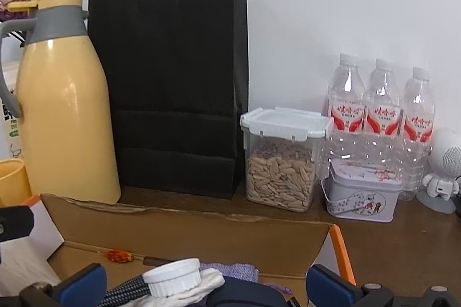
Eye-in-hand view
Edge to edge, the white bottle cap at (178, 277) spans 2 centimeters.
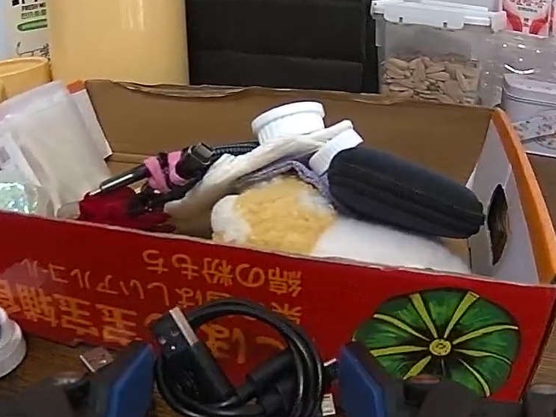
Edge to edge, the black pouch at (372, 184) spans 3 centimeters.
